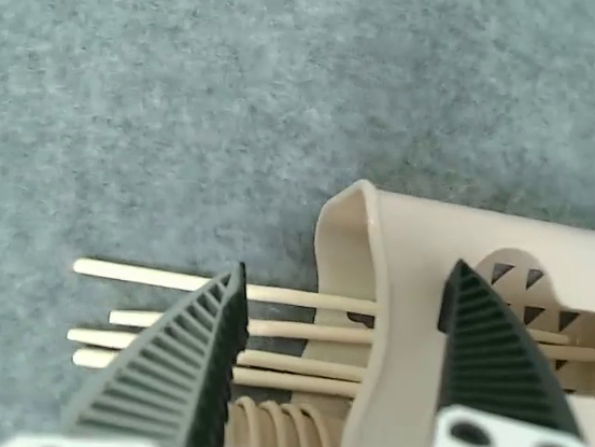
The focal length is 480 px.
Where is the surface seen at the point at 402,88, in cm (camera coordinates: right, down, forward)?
(4.7, -6.0, 21.6)

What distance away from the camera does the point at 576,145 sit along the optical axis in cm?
22.4

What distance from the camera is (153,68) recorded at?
202mm

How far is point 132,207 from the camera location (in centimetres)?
19.5

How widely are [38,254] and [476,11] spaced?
216 mm

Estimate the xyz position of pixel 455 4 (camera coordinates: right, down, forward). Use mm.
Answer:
(73, -100, 223)

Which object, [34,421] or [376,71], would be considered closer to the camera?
[34,421]

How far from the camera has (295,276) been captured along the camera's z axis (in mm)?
200

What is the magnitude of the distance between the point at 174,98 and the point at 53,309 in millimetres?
96

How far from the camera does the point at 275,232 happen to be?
201 mm

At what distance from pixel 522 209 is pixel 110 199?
0.18 m

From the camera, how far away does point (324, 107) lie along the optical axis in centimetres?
21.0

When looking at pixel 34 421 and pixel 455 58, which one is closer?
pixel 34 421

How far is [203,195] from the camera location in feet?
0.65

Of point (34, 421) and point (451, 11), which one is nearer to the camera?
point (34, 421)

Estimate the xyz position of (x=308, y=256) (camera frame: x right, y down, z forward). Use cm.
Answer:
(0.4, 1.4, 20.2)

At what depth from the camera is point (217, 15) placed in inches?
8.18

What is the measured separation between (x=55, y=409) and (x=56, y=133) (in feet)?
0.35

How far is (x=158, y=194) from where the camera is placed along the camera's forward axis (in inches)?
7.74

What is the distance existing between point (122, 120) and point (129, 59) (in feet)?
0.08

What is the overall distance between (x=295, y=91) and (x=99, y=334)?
4.95 inches
